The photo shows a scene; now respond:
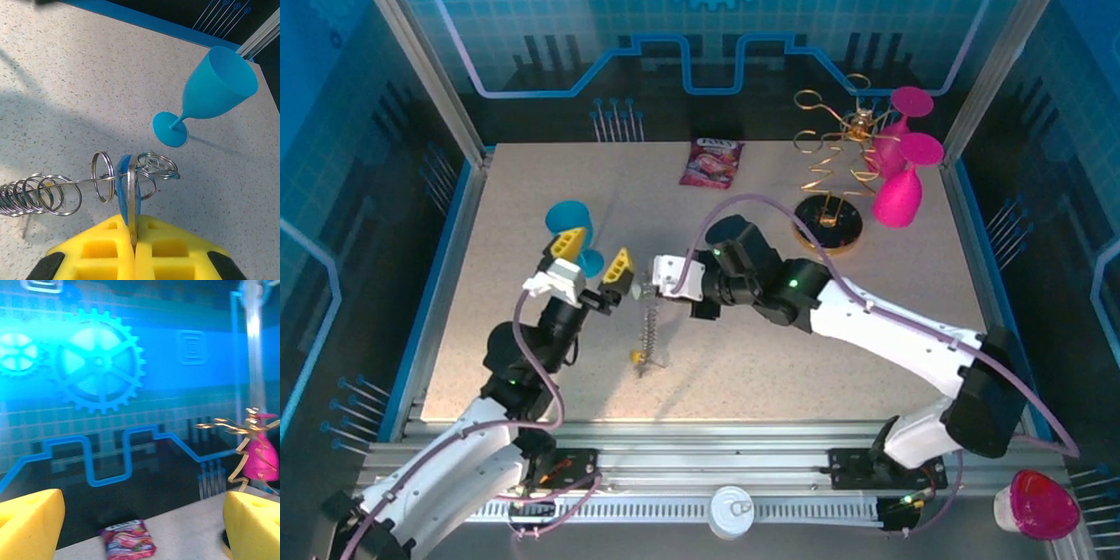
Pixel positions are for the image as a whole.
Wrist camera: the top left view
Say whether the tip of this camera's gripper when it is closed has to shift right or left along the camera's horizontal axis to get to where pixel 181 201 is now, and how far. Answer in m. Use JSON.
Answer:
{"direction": "right", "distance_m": 0.070}

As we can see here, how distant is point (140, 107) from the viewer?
434mm

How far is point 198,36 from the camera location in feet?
2.136

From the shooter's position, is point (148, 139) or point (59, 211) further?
point (148, 139)

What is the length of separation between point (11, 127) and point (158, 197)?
24.5cm

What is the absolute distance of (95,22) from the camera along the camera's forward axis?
1.604 feet

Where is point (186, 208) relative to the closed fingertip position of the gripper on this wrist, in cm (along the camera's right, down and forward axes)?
(7.8, 7.8, 28.6)

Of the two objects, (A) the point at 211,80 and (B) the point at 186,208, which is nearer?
(A) the point at 211,80

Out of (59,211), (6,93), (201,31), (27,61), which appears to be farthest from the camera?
(201,31)

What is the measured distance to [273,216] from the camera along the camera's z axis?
45.2cm

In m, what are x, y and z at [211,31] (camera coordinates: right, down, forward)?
(0.211, -0.317, 0.676)

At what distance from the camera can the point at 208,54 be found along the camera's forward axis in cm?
30.0

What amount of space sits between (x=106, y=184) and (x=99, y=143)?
2.62 inches

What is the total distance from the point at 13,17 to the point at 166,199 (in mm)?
421

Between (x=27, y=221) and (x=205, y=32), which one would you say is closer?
(x=27, y=221)

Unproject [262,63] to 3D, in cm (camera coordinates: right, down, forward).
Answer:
(37.1, -23.2, 70.1)

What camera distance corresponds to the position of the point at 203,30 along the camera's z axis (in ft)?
2.187

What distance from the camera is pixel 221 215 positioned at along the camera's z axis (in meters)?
0.402

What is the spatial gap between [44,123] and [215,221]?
0.322 metres

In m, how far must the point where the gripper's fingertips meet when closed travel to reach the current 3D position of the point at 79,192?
0.229

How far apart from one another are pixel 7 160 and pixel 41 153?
4.5cm

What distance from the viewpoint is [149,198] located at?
14.14 inches

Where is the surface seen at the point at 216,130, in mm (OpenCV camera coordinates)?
(164, -20, 494)

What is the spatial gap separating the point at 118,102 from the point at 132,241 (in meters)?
0.364

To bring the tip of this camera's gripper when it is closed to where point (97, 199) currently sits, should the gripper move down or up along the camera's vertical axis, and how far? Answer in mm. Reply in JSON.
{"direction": "down", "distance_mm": 50}

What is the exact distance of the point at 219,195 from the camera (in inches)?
16.49

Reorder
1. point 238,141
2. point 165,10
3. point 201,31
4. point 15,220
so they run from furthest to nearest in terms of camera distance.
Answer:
point 201,31
point 165,10
point 238,141
point 15,220
